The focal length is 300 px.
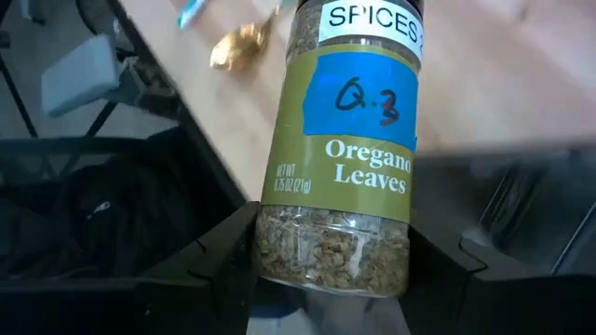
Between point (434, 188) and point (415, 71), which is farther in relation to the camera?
point (434, 188)

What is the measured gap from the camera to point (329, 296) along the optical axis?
29.5 centimetres

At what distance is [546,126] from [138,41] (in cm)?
45.5

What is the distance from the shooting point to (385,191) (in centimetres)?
7.8

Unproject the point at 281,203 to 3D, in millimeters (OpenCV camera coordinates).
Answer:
(-4, 10, 81)

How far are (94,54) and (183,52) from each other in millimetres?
232

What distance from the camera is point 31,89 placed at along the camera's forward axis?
7.193 ft

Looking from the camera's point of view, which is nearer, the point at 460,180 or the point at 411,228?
the point at 411,228

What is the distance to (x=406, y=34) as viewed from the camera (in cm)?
8.9

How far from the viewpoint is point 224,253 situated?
6.8 cm

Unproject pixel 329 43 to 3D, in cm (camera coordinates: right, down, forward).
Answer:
(0.9, -3.5, 8.6)

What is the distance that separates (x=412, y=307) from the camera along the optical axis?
0.082 m

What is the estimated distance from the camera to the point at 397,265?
0.077 metres

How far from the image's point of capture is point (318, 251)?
0.240ft

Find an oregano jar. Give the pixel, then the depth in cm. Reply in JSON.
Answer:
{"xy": [349, 158], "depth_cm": 7.8}

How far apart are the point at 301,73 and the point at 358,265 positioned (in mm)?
55

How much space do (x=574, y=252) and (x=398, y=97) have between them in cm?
22.4

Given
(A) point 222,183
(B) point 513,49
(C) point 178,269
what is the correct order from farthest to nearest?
(A) point 222,183
(B) point 513,49
(C) point 178,269
